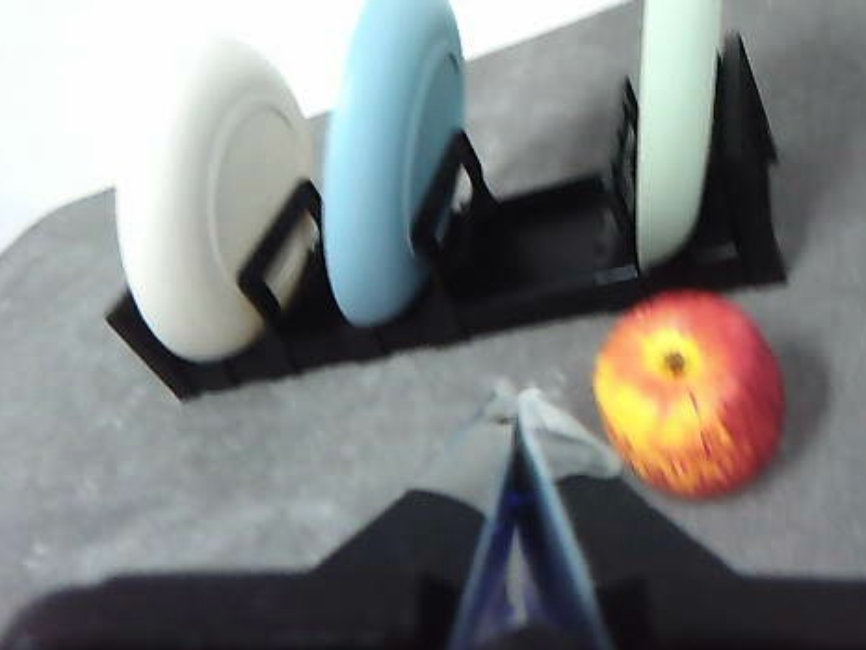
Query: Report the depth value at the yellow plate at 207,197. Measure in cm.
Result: 46.7
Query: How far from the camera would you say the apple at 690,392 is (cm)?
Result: 30.2
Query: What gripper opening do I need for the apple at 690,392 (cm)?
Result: 6.9
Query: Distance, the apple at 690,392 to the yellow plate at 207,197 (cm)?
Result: 29.9
